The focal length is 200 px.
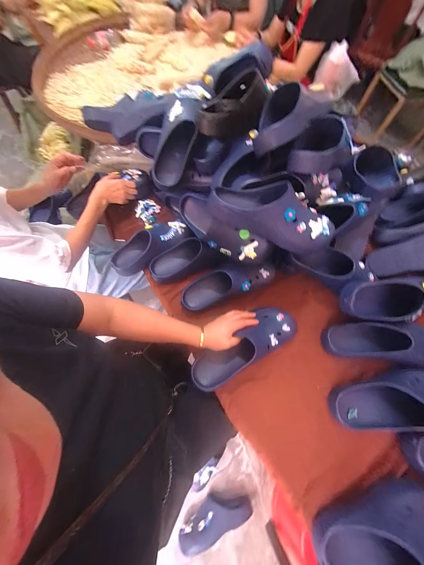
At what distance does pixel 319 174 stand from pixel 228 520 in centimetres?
125.6

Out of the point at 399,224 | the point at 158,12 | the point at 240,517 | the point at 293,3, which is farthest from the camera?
the point at 158,12

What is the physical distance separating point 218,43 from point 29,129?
4.740 ft

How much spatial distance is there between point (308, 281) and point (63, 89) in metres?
1.54

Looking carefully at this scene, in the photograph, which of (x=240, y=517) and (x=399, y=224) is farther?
(x=240, y=517)

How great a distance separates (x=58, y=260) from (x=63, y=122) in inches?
27.91

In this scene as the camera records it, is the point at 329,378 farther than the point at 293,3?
No

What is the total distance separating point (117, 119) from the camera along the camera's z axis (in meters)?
0.70

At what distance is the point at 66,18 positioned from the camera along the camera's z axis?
134.7cm

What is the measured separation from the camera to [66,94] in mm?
1061

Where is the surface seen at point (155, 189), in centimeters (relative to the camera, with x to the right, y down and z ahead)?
(-20.4, -33.7, 73.0)

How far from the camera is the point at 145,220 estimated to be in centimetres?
73.5

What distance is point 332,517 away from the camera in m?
0.40

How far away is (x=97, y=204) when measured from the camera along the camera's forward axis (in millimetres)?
641

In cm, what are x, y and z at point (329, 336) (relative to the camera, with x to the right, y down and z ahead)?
(31.3, 14.4, 53.7)

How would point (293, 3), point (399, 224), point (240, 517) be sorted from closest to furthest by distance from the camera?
point (399, 224) < point (240, 517) < point (293, 3)

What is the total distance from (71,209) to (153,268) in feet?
1.30

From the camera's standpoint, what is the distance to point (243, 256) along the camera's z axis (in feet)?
1.66

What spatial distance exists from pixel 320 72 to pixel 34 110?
1946 mm

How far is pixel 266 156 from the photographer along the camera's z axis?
53.2 centimetres

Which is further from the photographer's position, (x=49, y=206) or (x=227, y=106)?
(x=49, y=206)

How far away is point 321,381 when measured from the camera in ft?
1.72

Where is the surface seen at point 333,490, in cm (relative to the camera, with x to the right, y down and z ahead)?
(25.9, 44.3, 43.0)
